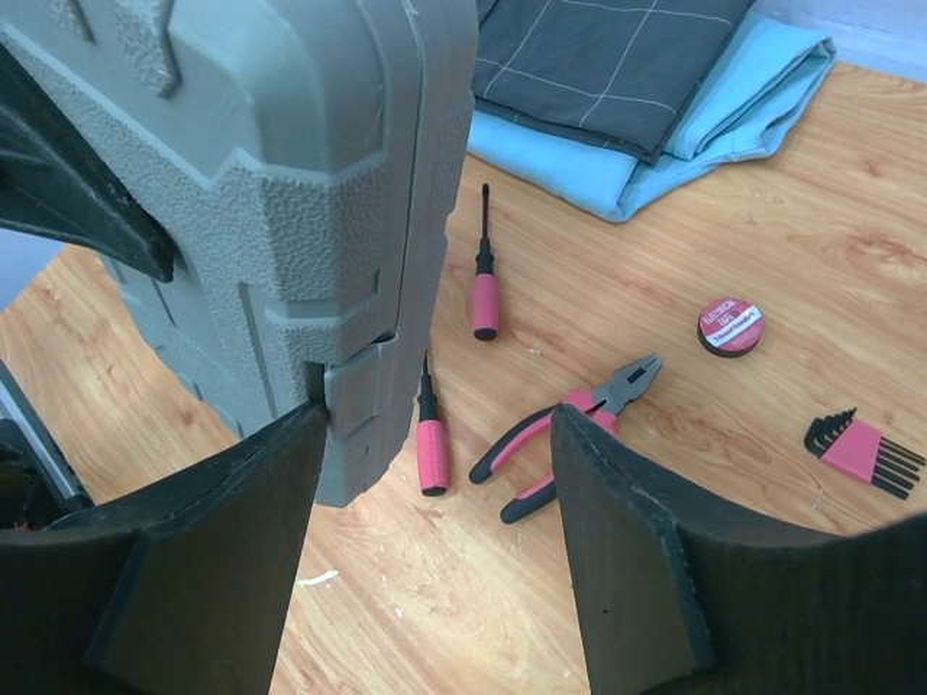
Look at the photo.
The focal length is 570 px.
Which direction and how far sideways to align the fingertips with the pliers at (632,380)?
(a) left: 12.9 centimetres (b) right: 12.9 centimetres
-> b
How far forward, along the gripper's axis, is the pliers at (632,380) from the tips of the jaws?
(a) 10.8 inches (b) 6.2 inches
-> b
